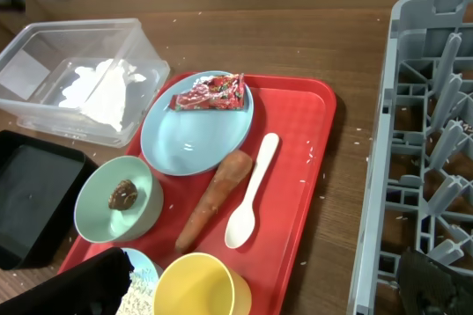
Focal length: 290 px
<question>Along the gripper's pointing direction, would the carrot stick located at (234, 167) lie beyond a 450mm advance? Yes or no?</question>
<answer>No</answer>
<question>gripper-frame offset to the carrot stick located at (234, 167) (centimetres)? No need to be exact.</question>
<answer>Left: 4cm; down: 9cm; forward: 24cm</answer>
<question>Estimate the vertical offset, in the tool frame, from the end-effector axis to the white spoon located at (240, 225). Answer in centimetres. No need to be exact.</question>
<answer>Down: 14cm</answer>
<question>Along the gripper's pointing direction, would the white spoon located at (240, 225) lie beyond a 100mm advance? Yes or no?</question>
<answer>Yes</answer>
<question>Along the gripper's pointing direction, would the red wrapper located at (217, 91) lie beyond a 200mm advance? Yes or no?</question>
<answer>Yes</answer>
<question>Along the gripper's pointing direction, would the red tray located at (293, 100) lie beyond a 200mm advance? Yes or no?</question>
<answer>Yes</answer>
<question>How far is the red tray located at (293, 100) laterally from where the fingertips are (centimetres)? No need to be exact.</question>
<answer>Right: 4cm</answer>
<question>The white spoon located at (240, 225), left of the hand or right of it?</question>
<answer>Left</answer>
